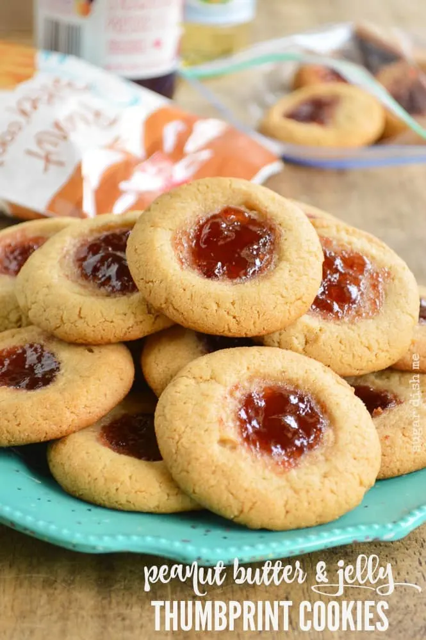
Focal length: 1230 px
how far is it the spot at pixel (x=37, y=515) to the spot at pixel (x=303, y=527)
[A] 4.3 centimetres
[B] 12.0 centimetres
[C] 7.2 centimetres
C
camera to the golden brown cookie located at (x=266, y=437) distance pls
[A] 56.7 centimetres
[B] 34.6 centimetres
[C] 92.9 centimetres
B
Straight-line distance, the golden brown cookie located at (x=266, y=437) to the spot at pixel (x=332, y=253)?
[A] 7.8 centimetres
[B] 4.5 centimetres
A
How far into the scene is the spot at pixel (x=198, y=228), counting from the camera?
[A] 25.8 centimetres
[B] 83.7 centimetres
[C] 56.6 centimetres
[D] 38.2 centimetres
D
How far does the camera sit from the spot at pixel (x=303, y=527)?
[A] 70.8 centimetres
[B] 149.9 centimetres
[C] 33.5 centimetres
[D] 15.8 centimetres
C
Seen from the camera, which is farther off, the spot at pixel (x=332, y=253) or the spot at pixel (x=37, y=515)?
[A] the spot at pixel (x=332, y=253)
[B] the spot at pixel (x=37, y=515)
A
